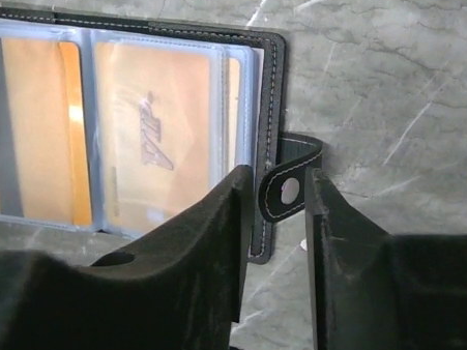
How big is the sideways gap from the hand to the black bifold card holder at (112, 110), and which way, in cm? About 7.4 centimeters to the left.
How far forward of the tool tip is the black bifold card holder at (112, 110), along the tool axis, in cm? 4.7 centimeters forward.
